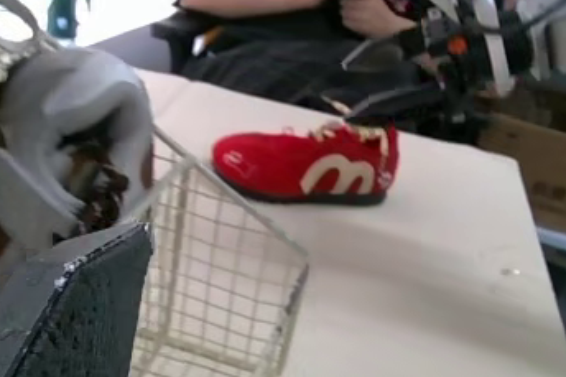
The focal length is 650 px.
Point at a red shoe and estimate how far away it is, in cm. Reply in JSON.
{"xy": [343, 163], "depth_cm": 55.6}
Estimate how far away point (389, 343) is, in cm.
43.0
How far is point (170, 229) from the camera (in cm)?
32.4
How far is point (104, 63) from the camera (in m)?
0.237
